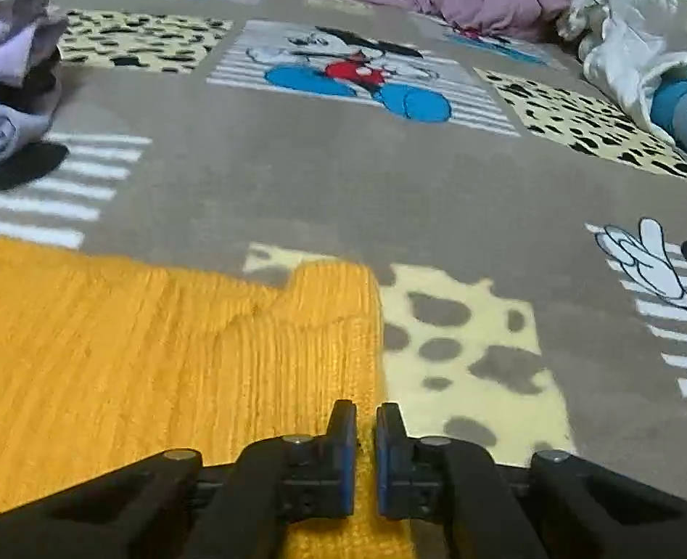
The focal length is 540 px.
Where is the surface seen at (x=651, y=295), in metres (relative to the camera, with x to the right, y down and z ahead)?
(0.196, 0.009, 0.305)

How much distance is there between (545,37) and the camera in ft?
3.637

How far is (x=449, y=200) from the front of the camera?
0.347 metres

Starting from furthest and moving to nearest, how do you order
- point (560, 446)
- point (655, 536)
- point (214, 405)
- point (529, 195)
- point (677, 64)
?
point (677, 64) > point (529, 195) > point (560, 446) > point (214, 405) > point (655, 536)

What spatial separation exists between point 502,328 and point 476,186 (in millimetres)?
154

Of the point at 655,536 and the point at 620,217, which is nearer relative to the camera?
the point at 655,536

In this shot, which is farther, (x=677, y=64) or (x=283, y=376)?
(x=677, y=64)

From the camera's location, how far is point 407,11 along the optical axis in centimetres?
105.5

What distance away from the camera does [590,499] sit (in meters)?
0.071

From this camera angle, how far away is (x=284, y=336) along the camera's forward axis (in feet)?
0.605

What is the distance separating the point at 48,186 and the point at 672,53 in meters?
0.827

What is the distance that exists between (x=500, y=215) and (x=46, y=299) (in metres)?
0.274

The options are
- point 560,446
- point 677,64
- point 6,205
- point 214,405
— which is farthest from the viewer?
point 677,64

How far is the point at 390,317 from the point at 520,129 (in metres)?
0.358

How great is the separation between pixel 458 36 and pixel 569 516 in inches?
39.51

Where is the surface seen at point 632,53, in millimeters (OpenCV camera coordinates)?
(482, -384, 758)

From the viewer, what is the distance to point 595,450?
19.5cm

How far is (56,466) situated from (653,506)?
145mm

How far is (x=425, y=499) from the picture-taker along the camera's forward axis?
0.312 ft

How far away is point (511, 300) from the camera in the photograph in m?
0.268

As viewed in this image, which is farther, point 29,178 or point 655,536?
point 29,178

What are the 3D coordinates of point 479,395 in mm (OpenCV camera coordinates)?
(55, 47, 211)

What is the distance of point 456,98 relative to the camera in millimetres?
553
